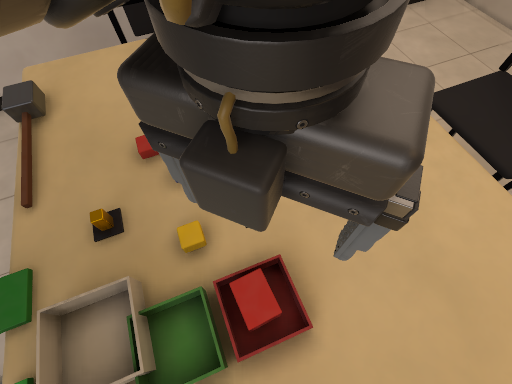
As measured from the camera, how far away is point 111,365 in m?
0.443

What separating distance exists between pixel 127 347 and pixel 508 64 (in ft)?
5.625

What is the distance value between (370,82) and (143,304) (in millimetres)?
519

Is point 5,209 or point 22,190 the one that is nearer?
point 22,190

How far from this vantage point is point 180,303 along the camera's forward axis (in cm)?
48.8

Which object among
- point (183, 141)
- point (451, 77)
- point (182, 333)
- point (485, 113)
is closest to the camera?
point (183, 141)

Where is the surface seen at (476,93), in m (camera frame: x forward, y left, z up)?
(1.143, -0.938, 0.419)

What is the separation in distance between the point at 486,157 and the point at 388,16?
125.3cm

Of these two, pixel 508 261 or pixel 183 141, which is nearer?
pixel 183 141

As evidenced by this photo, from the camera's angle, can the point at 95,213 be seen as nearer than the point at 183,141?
No

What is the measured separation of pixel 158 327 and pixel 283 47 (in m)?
0.524

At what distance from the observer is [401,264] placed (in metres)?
0.517

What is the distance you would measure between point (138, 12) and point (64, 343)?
1375 millimetres

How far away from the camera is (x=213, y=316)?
479mm

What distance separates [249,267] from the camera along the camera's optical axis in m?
0.481

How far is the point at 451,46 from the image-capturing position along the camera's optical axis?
81.06 inches

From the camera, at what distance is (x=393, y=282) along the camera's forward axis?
0.501 m

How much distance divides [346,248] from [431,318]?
428 mm

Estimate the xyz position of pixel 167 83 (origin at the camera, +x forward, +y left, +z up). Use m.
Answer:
(0.094, 0.031, 0.038)

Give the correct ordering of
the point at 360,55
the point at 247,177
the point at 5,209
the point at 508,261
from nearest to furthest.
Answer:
the point at 360,55
the point at 247,177
the point at 508,261
the point at 5,209

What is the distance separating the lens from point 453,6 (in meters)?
2.341

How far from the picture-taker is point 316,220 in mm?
566

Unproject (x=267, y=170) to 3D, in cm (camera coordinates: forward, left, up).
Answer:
(8.3, -0.4, 0.7)
